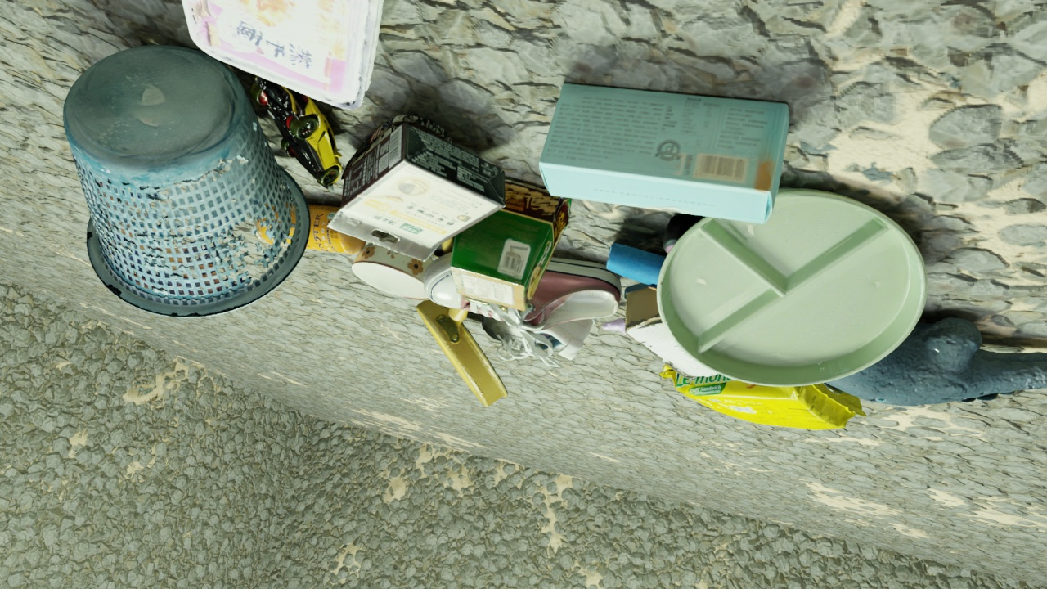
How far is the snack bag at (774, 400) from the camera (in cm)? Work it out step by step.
Edge pixels: (660, 376), (860, 402)
Real size: about 28.6 cm
Apparent size = sqrt((860 - 660)^2 + (402 - 376)^2) = 202 px
Focal length: about 750 px
Depth = focal length * real size / apparent size = 750 * 28.6 / 202 = 106.2 cm
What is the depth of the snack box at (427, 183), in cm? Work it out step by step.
Edge pixels: (350, 162), (491, 214)
Real size: about 13.9 cm
Apparent size = sqrt((491 - 350)^2 + (214 - 162)^2) = 150 px
Depth = focal length * real size / apparent size = 750 * 13.9 / 150 = 69.5 cm
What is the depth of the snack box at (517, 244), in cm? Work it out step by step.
Edge pixels: (532, 183), (476, 300)
Real size: about 13.5 cm
Apparent size = sqrt((532 - 476)^2 + (300 - 183)^2) = 130 px
Depth = focal length * real size / apparent size = 750 * 13.5 / 130 = 77.9 cm
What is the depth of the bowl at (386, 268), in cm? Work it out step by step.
Edge pixels: (351, 268), (423, 285)
Real size: about 9.9 cm
Apparent size = sqrt((423 - 351)^2 + (285 - 268)^2) = 74 px
Depth = focal length * real size / apparent size = 750 * 9.9 / 74 = 100.3 cm
